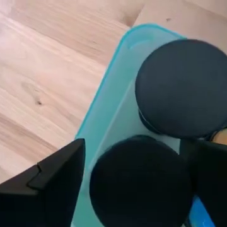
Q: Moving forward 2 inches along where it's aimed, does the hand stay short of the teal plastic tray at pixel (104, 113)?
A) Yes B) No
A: A
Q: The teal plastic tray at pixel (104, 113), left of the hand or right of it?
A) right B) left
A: B
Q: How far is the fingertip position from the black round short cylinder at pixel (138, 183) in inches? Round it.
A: 1 inch
